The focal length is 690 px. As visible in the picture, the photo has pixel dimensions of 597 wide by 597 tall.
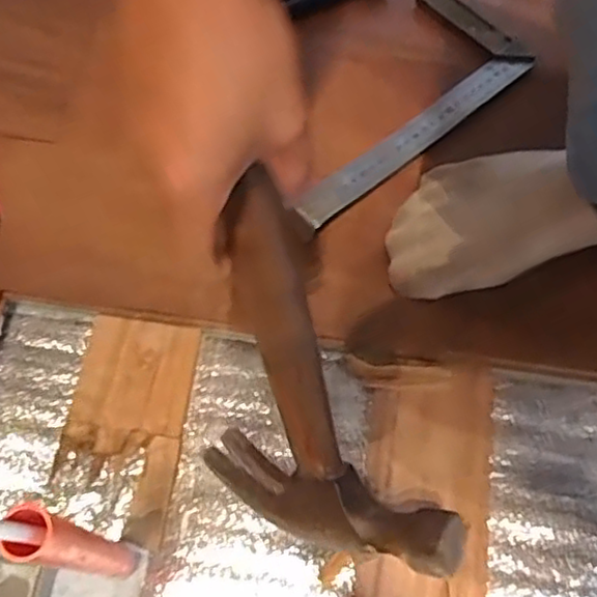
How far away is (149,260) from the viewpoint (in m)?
0.512

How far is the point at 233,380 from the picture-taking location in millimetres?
489

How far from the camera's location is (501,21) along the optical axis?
60.3 cm

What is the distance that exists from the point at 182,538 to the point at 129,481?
5.5cm

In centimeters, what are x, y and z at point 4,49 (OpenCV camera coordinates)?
(-25.3, -21.4, 58.2)

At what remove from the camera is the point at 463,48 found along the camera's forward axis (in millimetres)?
594

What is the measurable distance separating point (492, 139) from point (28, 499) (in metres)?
0.432

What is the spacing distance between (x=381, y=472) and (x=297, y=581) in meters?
0.089

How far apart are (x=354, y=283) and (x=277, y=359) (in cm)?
16.8

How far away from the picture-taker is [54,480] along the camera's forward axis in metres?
0.459

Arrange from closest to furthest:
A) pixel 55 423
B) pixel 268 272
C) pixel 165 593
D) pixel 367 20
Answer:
1. pixel 268 272
2. pixel 165 593
3. pixel 55 423
4. pixel 367 20

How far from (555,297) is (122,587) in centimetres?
35.6

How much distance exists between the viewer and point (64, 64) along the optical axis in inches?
22.80

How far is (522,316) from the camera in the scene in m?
0.497

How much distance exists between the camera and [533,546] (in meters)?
0.450

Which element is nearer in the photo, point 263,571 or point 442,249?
point 263,571

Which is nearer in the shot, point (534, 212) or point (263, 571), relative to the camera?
point (263, 571)

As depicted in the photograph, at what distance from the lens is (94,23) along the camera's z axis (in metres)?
0.600

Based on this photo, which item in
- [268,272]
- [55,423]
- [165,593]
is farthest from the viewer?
[55,423]

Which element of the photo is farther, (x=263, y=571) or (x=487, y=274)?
(x=487, y=274)

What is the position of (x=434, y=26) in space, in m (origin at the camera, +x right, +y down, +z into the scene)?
(0.120, -0.239, 0.606)

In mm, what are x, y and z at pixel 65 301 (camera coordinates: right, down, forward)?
(-168, 2, 492)

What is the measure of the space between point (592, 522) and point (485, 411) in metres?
0.096
